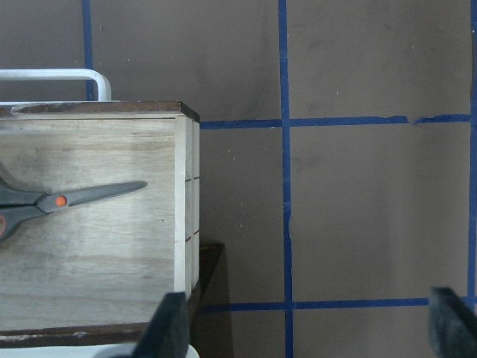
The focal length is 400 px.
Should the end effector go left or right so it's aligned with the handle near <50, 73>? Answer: left
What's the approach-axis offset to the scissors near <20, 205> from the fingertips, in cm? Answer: roughly 22.0 cm
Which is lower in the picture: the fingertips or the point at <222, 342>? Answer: the point at <222, 342>
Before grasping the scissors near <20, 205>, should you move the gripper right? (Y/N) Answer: N
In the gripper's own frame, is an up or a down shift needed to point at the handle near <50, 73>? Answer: up
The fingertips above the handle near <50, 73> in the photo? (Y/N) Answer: N
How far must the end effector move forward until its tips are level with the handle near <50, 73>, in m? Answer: roughly 0.203 m
